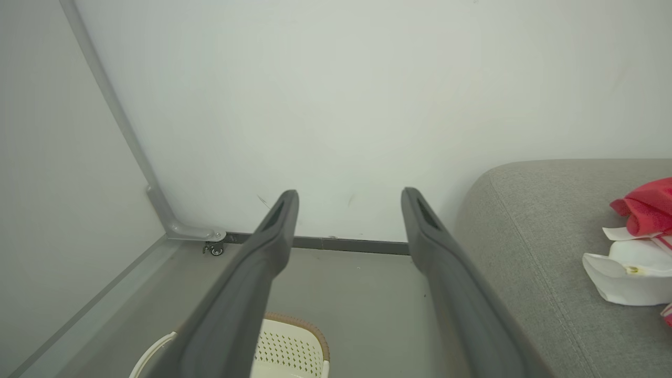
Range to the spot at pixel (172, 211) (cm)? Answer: 84.8 cm
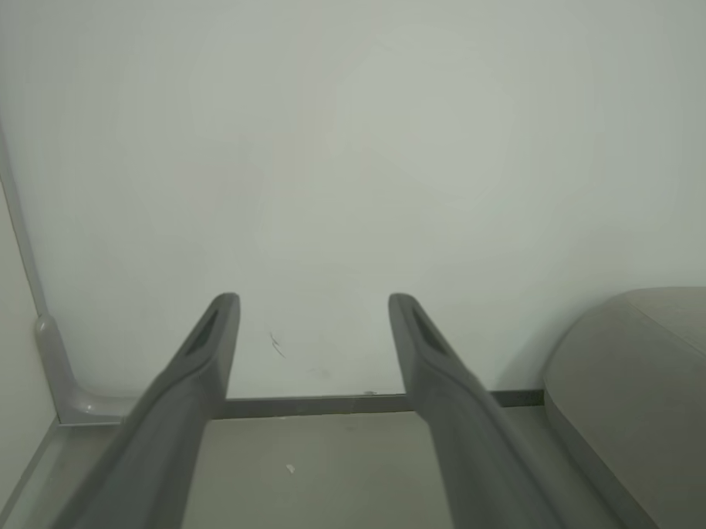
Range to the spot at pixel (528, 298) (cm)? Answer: 69.2 cm
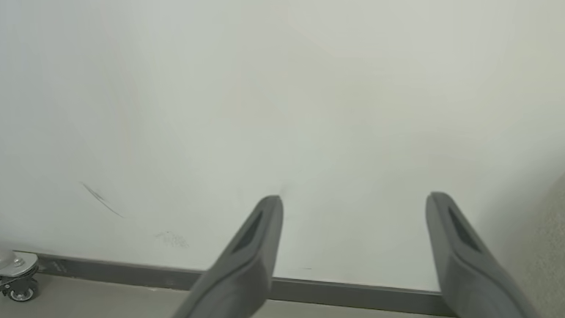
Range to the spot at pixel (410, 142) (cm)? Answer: 34.0 cm
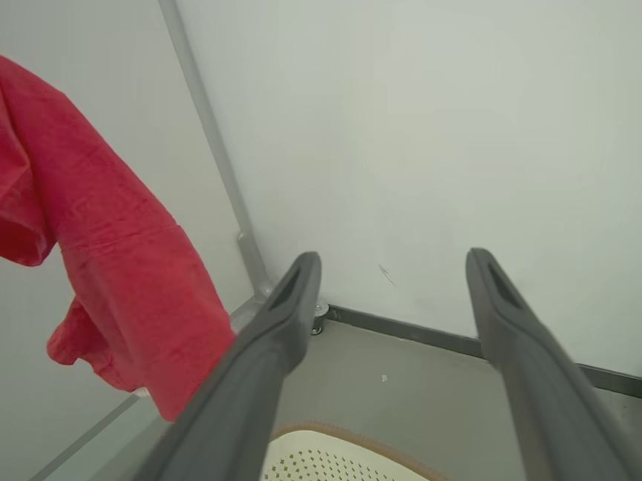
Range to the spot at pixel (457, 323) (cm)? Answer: 65.5 cm
